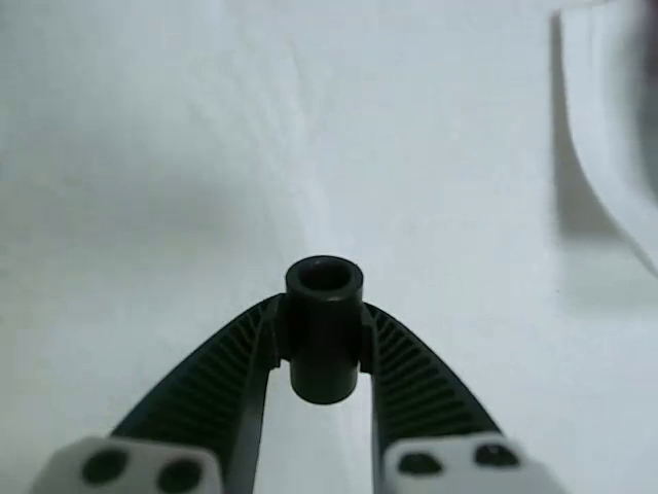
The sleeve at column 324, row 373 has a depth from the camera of 128 mm.
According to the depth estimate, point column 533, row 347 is 203 mm from the camera.
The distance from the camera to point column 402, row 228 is 190 mm.
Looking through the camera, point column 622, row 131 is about 181 mm away.
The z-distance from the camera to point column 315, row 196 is 186 mm.
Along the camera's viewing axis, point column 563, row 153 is 185 mm out.
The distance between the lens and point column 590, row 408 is 210 mm.
